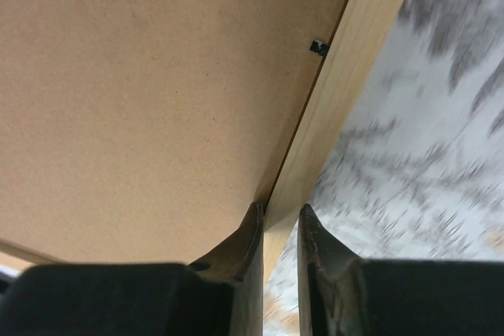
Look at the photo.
<question>From the camera, how far is the fern-print cloth at <447, 183> in cm? Roughly is fine.</question>
<answer>13</answer>
<question>Which way is the fern-print cloth at <447, 183>, left or right of the gripper jaws?</question>
<answer>right</answer>
